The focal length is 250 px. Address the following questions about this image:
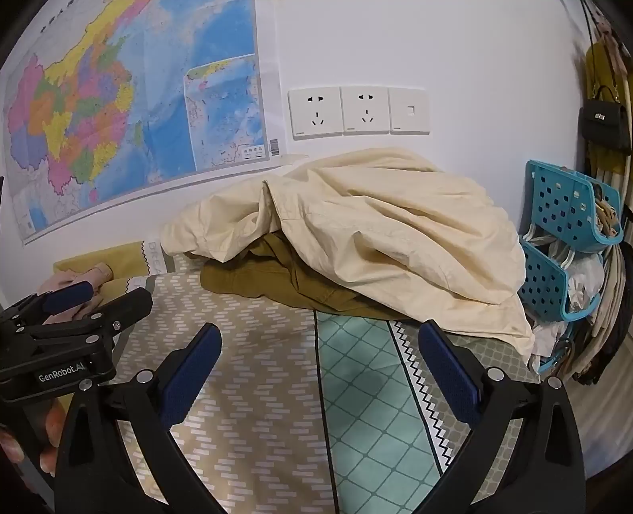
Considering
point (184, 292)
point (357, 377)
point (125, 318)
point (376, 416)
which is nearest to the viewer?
point (125, 318)

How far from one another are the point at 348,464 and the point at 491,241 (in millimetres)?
265

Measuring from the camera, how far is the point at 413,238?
0.761 feet

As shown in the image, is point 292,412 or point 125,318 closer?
point 125,318

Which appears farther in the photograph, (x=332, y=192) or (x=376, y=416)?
(x=332, y=192)

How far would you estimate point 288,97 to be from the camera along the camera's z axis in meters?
0.349

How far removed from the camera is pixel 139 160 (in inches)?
14.04

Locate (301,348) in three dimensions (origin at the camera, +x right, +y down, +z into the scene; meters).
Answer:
(-0.016, 0.094, 0.241)

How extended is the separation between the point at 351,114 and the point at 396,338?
359 mm

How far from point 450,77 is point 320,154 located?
324 millimetres

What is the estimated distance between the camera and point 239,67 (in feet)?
1.012

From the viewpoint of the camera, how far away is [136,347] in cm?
28.2

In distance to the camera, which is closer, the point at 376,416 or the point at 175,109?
the point at 376,416

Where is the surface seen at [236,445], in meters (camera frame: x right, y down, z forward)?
(-0.063, 0.148, 0.144)

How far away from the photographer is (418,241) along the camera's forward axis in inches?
9.07

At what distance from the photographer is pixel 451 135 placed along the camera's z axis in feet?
1.314

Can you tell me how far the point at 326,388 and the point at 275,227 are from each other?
0.185 m

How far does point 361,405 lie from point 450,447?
0.085 meters

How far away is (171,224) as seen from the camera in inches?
11.24

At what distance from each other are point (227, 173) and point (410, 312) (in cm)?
36.9

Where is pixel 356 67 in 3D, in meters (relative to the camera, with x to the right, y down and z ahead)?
(0.069, -0.330, 0.331)

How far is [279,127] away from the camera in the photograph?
374mm

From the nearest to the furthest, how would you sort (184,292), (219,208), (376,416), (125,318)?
(125,318) → (376,416) → (219,208) → (184,292)
